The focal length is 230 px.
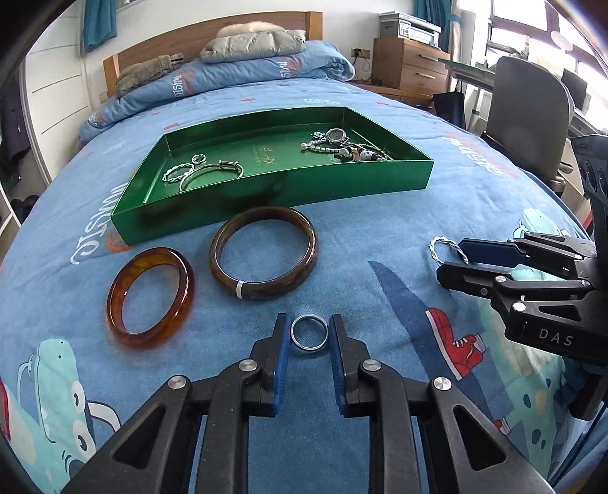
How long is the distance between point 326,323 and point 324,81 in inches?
45.50

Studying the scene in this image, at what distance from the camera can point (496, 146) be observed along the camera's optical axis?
70.0 cm

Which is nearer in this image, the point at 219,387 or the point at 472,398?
the point at 219,387

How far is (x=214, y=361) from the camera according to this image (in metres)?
0.111

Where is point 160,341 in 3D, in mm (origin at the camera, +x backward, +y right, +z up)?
(-115, -90, -50)

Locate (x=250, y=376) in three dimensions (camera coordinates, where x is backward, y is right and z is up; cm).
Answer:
(-7.0, -1.9, -3.9)

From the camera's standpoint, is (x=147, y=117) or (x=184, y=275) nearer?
(x=184, y=275)

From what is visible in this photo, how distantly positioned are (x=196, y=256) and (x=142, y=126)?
2.289ft

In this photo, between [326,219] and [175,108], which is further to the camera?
[175,108]

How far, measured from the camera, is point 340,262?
151mm

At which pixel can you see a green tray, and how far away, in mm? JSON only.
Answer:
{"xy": [265, 189], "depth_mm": 170}

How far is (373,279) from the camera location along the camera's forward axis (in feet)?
0.467

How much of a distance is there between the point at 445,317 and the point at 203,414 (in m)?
0.138

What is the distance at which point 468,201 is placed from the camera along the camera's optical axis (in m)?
0.208

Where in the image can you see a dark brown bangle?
(263, 252)

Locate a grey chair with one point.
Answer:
(528,113)

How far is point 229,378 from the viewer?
6.6 centimetres

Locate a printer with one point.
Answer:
(397,29)

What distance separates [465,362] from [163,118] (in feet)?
2.813

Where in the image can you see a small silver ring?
(309, 333)

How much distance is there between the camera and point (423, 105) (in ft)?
4.417

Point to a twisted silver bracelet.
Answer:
(447, 249)

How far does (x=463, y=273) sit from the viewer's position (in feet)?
0.410
